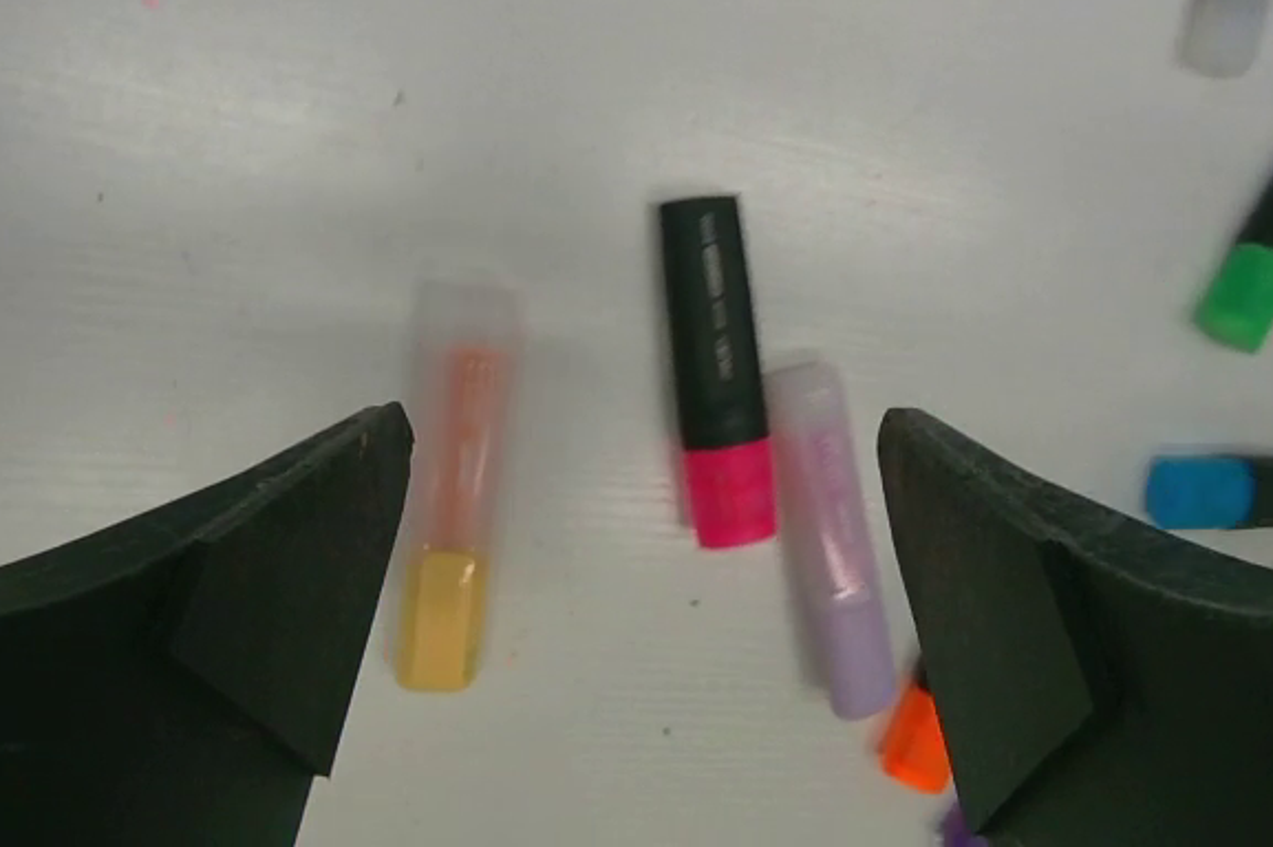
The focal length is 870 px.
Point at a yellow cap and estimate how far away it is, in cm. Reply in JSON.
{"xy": [442, 623], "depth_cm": 24.2}
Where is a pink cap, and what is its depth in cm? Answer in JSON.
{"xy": [731, 490], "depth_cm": 25.7}
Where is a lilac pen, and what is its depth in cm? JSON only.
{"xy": [830, 539], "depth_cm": 27.1}
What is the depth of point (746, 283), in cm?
25.4
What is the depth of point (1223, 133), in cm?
30.4
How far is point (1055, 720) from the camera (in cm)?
8.4
